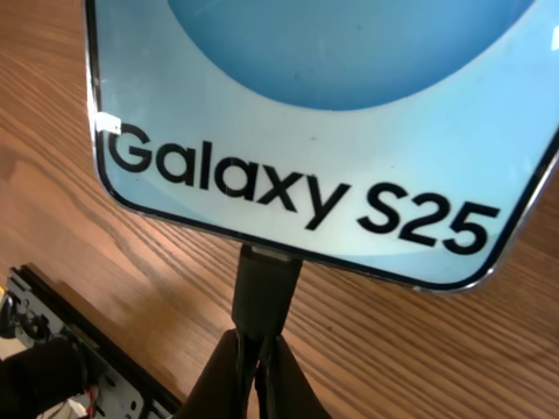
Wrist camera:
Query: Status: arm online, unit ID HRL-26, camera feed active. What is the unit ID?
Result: The unit ID is HRL-26.
Query: Quick one: depth of the spot seen at (327, 105)? In millimetres, please. Roughly is fine.
Result: 54 mm.
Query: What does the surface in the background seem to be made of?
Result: Wood or wood-look material
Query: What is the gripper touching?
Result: The gripper seems to be touching the black stem at the bottom edge of a blue sign.
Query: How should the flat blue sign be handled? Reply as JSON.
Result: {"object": "flat blue sign", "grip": "hold gently by the edges or stem", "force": "light", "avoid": "bending it or scratching the printed face"}
Query: Which is farther away in this picture, the spot at pixel (167, 243) or the spot at pixel (546, 93)?
Result: The more distant is the spot at pixel (167, 243).
Query: Along the viewing direction, how far away is the spot at pixel (355, 122)? In millimetres, please. Roughly is fine.
Result: I'd say 55 mm.
